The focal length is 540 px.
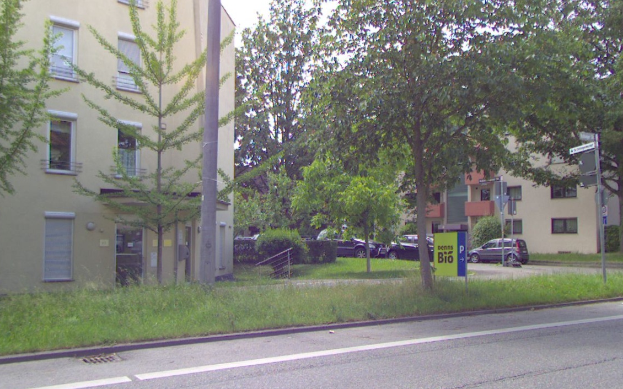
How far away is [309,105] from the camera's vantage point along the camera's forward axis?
12.7 m

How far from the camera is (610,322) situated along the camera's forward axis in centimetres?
991

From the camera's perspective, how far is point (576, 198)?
44.3m

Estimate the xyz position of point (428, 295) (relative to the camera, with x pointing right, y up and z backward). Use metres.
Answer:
(2.41, -2.03, -11.59)

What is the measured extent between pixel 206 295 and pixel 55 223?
28.4ft

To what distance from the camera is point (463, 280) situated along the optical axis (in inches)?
537

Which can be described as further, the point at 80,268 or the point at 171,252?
the point at 171,252

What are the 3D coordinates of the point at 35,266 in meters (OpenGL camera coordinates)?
(-8.44, -2.11, -15.75)

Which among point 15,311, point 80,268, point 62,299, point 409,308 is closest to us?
point 15,311

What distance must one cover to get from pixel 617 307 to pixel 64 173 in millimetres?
15161

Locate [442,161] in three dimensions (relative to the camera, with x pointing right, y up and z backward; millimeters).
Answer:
(2750, 675, -11894)

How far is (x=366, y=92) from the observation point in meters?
9.91

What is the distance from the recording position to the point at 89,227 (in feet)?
55.7

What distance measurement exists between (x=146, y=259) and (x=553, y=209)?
36.8m

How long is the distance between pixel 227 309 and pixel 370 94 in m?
4.53

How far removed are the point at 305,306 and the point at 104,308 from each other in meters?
3.55

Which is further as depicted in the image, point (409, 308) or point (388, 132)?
point (388, 132)

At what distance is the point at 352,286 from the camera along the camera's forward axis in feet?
40.1

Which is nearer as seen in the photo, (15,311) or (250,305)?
(15,311)

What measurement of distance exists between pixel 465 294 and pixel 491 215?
36218 mm

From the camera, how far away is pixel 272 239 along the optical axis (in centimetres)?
2466

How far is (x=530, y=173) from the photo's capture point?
39644 millimetres

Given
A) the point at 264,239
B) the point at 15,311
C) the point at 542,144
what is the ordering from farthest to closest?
the point at 542,144 → the point at 264,239 → the point at 15,311
